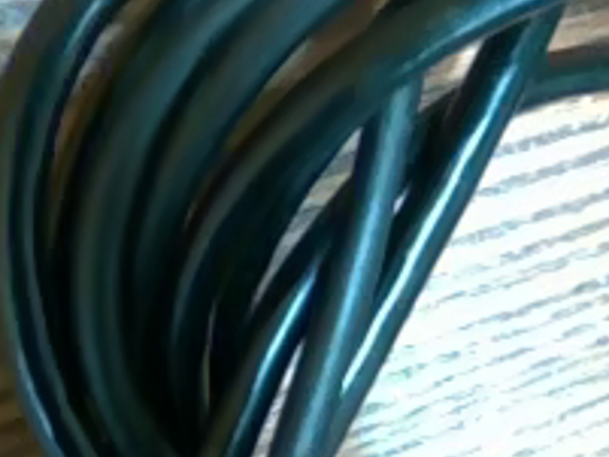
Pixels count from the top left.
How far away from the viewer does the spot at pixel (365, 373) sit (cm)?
The spot at pixel (365, 373) sits about 8.0 centimetres away.

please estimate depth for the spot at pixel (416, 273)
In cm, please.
It's about 8.1 centimetres away.

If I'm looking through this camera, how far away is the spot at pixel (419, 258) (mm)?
Maybe 81 millimetres.

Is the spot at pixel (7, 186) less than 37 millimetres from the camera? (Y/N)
N.

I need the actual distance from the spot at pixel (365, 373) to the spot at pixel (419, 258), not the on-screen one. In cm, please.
Around 1.0 centimetres.

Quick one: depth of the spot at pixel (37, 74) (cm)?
About 8.3 centimetres from the camera.

